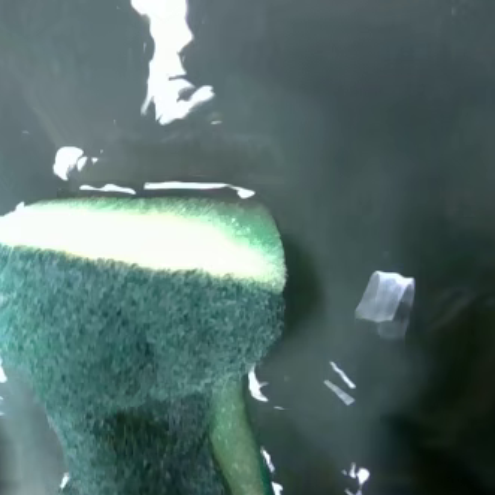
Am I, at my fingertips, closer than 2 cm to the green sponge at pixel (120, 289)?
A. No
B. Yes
A
